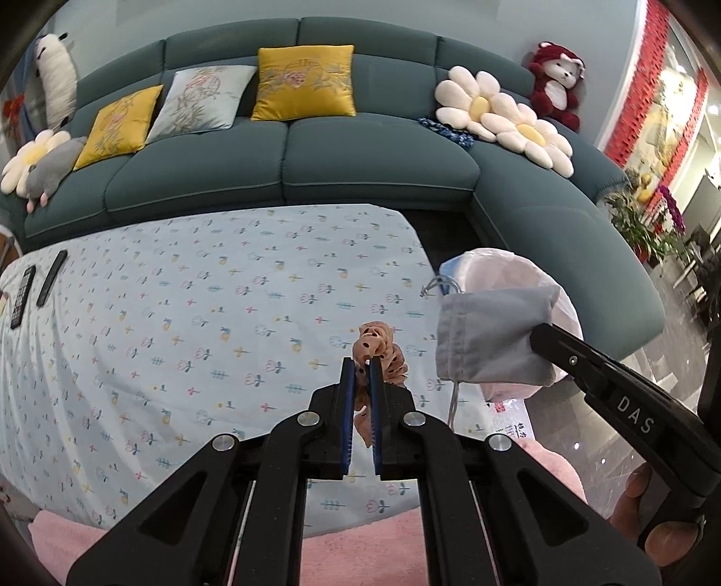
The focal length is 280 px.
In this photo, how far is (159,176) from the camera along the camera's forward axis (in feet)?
2.23

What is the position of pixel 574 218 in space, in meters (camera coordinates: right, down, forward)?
(0.719, -0.252, 0.710)

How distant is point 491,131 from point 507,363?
133.6cm

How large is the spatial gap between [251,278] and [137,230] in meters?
0.32

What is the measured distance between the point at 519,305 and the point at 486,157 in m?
1.02

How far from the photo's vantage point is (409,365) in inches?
13.09

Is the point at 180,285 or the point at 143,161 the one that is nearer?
the point at 180,285

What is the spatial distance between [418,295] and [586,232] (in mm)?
733

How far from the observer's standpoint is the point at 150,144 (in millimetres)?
767

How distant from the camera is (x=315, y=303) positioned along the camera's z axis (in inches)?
14.73

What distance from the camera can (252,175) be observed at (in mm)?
756

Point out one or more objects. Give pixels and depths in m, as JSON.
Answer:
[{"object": "teal sofa", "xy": [361, 153], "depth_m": 0.810}, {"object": "floral tablecloth", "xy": [203, 316], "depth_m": 0.337}]

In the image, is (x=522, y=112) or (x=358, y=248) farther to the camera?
(x=522, y=112)

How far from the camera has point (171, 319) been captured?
1.064 feet

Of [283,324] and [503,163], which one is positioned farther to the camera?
[503,163]

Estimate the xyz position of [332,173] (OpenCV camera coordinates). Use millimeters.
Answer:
(-89, -368, 797)

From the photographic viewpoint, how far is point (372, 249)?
1.480ft

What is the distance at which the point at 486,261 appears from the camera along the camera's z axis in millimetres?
457
